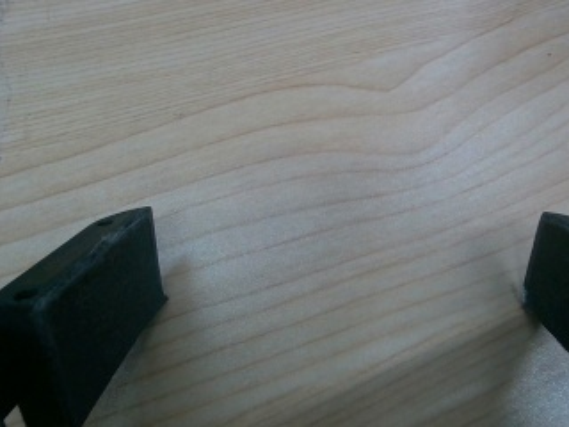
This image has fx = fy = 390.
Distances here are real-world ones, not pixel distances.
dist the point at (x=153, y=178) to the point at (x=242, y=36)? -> 6.1 cm
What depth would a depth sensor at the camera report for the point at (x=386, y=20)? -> 13.8 cm
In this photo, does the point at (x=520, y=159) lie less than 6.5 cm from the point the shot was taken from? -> no
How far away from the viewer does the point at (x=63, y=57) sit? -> 13.5 cm
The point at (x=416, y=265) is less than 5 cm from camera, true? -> no
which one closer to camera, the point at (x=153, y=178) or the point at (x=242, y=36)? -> the point at (x=153, y=178)
